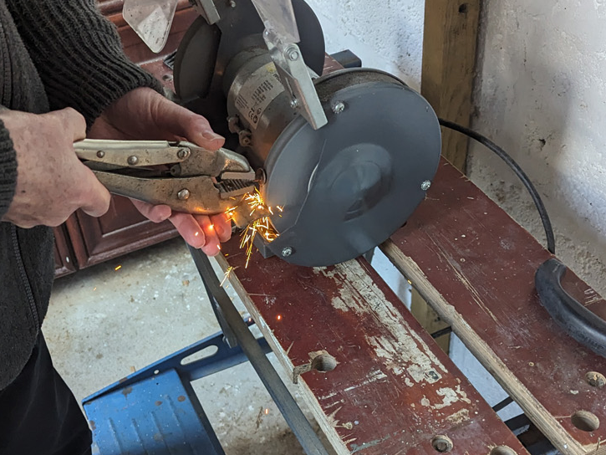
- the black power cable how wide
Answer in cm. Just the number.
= 0.9
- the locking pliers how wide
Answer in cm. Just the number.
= 5.9
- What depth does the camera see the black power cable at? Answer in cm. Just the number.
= 123.0
